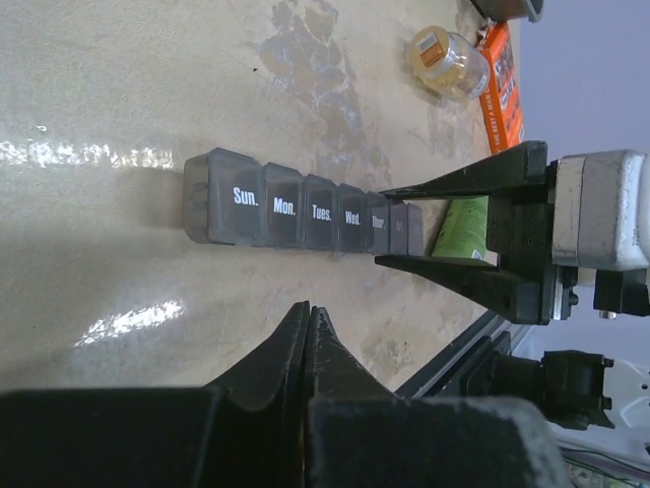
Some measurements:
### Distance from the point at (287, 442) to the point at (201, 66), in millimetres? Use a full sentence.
From the point at (201, 66) to the point at (287, 442) it is 187 mm.

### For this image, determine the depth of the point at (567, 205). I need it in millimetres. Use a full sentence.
In camera coordinates, the point at (567, 205) has a depth of 145 mm.

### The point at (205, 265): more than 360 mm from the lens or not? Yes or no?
no

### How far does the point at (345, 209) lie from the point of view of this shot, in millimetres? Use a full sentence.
From where the picture was taken, the point at (345, 209) is about 228 mm away.

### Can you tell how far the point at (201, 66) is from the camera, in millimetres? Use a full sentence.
By my estimate, the point at (201, 66) is 195 mm from the camera.

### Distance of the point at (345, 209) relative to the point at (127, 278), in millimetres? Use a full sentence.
Measured in 3D, the distance from the point at (127, 278) to the point at (345, 209) is 118 mm.

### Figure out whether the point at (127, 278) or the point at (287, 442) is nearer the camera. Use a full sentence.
Between the point at (287, 442) and the point at (127, 278), the lens is nearest to the point at (287, 442).

